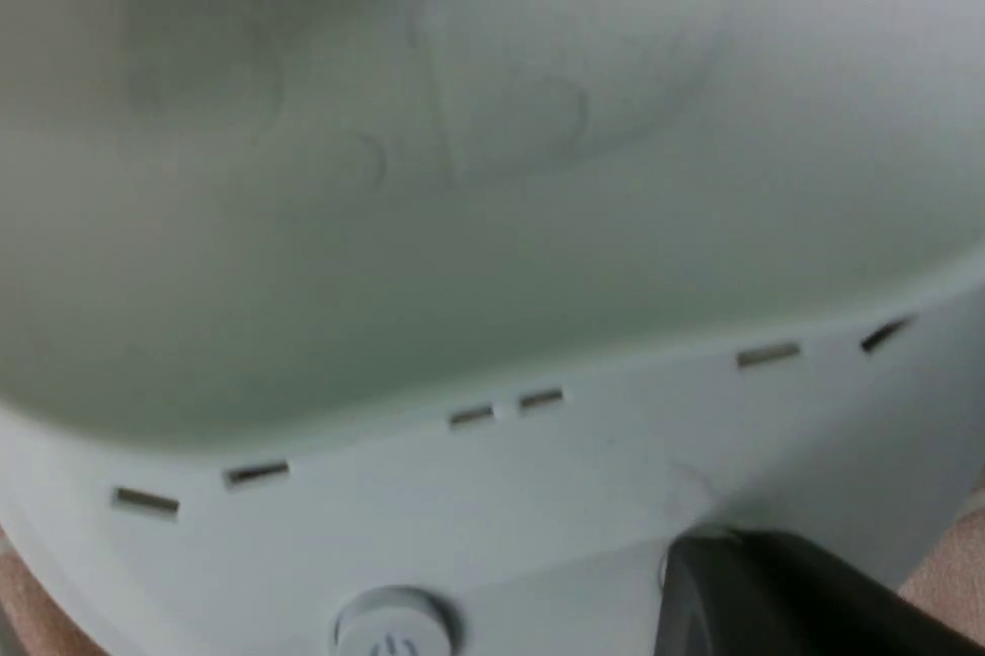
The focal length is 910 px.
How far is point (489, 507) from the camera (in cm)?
11.8
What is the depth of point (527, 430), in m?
0.12
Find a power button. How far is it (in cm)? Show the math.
Position in the image: (391, 629)
Edges: (334, 643), (452, 643)
Apparent size = 452 - 334 = 118 px
Actual size ≈ 1.5 cm
Distance from the camera = focal length × actual size / apparent size = 910 × 1.5 / 118 = 11.6 cm
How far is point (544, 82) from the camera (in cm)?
10.3
